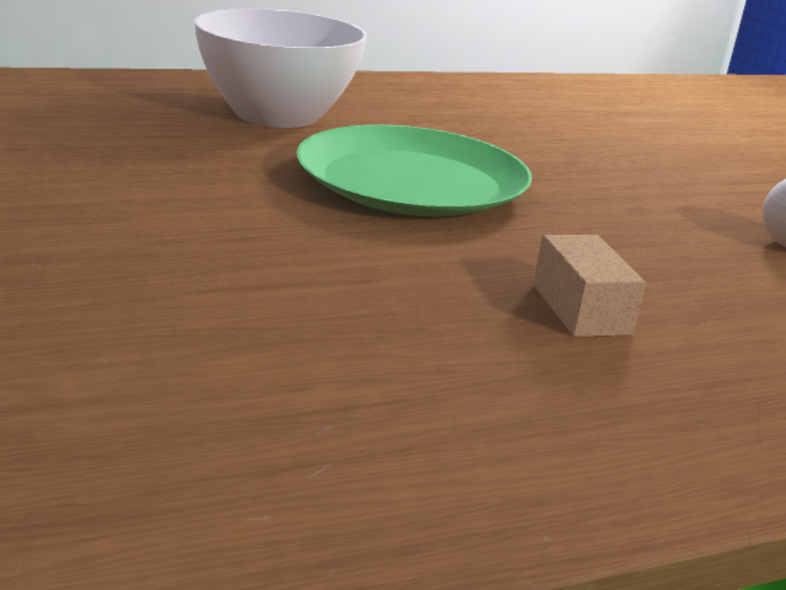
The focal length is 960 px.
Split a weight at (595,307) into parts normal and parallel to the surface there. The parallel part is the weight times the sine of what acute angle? Approximately 90°
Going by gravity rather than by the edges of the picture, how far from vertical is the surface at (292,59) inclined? Approximately 8°
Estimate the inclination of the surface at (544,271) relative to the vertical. Approximately 0°
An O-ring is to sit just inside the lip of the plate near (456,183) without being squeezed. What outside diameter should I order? Approximately 18 centimetres
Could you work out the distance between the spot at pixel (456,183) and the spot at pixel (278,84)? Approximately 18 centimetres
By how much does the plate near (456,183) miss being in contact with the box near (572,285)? Approximately 9 centimetres
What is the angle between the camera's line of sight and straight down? Approximately 63°
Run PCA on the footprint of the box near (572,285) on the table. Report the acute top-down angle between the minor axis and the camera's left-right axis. Approximately 17°
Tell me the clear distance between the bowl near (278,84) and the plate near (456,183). Approximately 4 centimetres
